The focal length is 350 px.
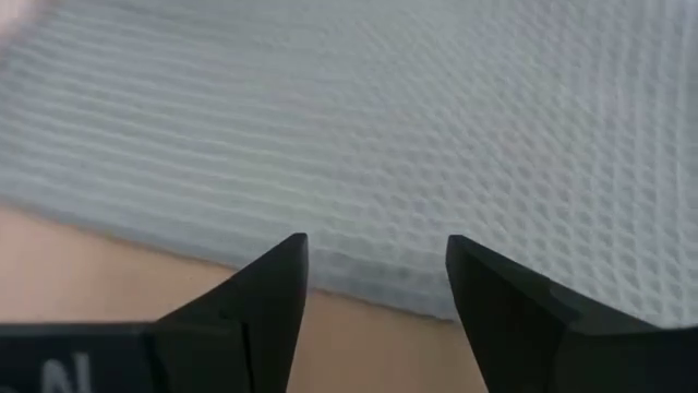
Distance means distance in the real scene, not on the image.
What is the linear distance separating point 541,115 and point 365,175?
3.18 inches

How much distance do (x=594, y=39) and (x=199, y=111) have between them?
18.7cm

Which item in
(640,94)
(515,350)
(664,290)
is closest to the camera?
(515,350)

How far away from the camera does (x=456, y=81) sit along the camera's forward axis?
0.159 metres

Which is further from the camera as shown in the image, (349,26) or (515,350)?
(349,26)

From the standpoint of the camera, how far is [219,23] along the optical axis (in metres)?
0.177

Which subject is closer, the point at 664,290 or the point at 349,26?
the point at 664,290

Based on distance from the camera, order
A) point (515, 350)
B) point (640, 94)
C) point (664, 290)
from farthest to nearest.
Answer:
point (640, 94) → point (664, 290) → point (515, 350)

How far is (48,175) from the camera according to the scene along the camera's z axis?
151 mm

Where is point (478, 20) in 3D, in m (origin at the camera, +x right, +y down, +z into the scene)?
(0.063, -0.086, 0.171)

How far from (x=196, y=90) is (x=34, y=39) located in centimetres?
9.5

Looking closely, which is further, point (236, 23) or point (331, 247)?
point (236, 23)

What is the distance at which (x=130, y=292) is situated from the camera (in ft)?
0.434

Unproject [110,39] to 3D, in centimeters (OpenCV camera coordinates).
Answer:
(-11.9, -7.9, 17.6)

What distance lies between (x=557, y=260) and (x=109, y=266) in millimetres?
170

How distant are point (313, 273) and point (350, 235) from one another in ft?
0.172

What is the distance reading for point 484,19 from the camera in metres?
0.171

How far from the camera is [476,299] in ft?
0.280

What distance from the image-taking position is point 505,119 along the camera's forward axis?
0.151 m

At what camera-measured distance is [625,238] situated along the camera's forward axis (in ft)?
0.433

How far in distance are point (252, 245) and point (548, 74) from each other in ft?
0.488

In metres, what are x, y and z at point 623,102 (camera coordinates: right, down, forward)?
(0.120, -0.041, 0.152)

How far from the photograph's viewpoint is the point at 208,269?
0.134 m
